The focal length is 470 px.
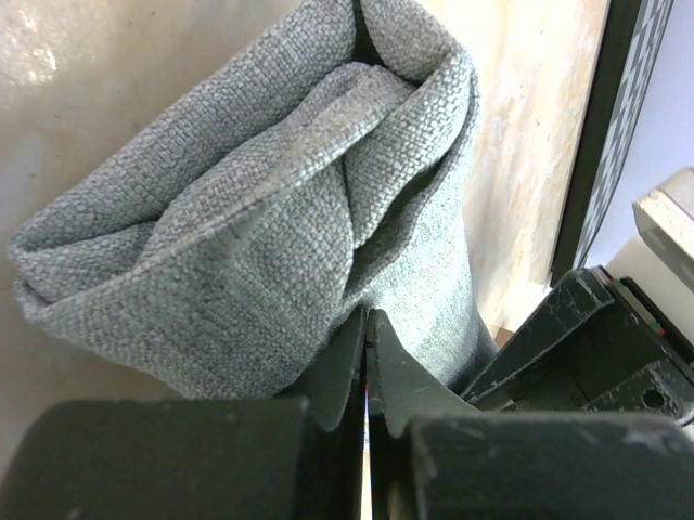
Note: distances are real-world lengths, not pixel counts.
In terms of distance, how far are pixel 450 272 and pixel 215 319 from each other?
0.087 m

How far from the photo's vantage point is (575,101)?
1.143 feet

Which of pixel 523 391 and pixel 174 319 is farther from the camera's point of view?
pixel 523 391

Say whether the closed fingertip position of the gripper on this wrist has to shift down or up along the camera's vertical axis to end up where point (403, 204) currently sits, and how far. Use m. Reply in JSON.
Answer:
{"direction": "up", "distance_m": 0.033}

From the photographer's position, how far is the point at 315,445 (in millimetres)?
41

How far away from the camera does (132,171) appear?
79 mm

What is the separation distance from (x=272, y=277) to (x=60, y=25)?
5.3cm

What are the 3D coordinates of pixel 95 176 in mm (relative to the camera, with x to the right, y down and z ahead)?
(-40, -13, 76)

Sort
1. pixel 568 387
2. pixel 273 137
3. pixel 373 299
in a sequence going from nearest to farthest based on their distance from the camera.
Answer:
pixel 273 137 < pixel 373 299 < pixel 568 387

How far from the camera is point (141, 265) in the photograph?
8.0 centimetres

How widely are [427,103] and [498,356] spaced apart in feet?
0.522

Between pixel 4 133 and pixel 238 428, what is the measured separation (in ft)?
0.190

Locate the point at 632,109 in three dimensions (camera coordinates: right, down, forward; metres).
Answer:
(0.326, -0.171, 0.516)

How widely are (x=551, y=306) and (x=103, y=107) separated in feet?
0.632

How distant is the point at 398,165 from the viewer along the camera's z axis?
3.73 inches

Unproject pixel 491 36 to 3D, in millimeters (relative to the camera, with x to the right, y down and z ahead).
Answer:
(58, -90, 185)

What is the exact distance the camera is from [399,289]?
13.9cm

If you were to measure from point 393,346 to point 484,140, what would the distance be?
0.454 feet

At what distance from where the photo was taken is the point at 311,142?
88mm

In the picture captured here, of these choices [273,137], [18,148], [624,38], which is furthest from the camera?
[624,38]

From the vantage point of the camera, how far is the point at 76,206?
0.074 m

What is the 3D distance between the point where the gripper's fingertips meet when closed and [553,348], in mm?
110

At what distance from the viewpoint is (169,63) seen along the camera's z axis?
0.264 feet

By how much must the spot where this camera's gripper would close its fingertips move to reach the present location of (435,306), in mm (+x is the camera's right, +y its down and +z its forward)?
(24, -3, 11)

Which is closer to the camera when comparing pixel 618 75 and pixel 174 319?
pixel 174 319

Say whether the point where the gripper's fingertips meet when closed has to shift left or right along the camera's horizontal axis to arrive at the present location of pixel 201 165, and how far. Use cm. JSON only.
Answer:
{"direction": "left", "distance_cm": 3.4}
